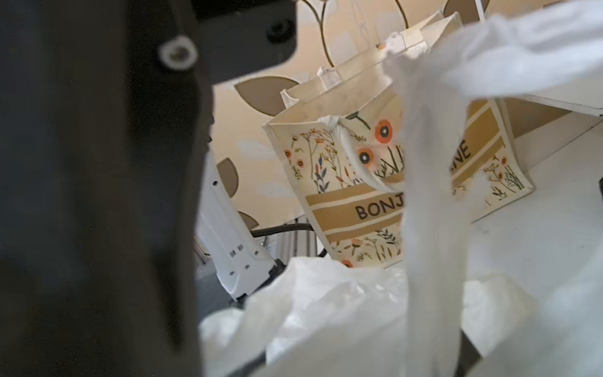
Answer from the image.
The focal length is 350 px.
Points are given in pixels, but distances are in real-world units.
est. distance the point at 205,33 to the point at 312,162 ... 43 cm
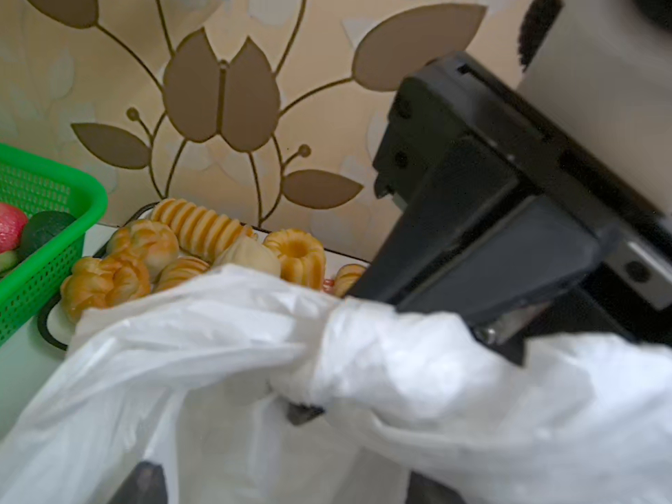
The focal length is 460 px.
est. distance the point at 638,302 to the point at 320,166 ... 50 cm
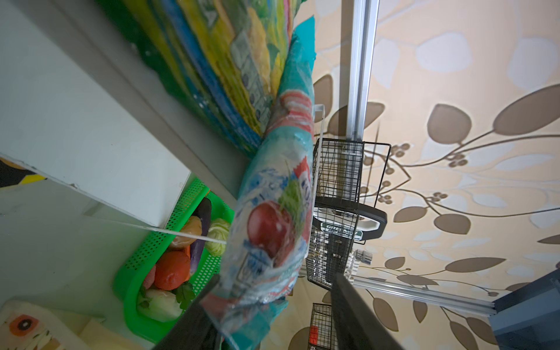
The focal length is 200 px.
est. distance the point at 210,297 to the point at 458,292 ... 102 cm
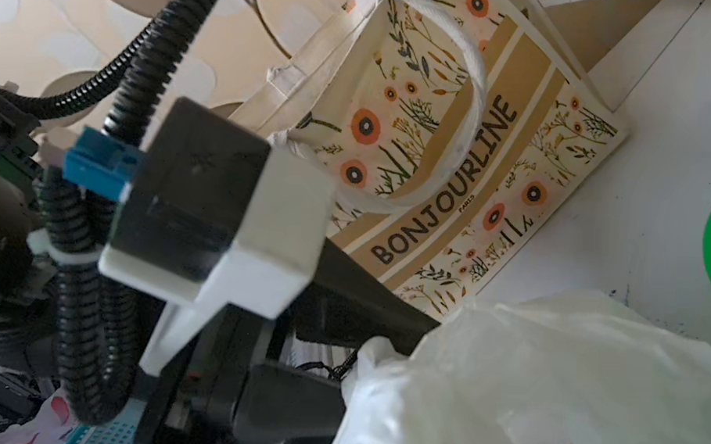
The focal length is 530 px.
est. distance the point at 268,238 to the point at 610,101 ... 61 cm
